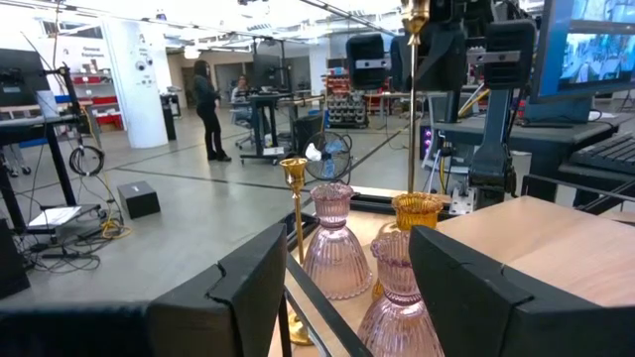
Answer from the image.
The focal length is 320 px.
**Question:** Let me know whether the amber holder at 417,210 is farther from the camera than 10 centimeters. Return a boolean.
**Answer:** True

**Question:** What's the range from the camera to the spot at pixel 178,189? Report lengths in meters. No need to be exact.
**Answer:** 3.23 meters.

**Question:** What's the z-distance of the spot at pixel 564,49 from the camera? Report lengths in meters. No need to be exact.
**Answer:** It's about 0.78 meters away.

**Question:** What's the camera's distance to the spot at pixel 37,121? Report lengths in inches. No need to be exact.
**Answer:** 83 inches.

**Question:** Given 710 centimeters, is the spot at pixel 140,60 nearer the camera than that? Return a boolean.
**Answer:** True

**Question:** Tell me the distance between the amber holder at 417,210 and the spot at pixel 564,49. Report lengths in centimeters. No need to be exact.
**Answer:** Around 83 centimeters.

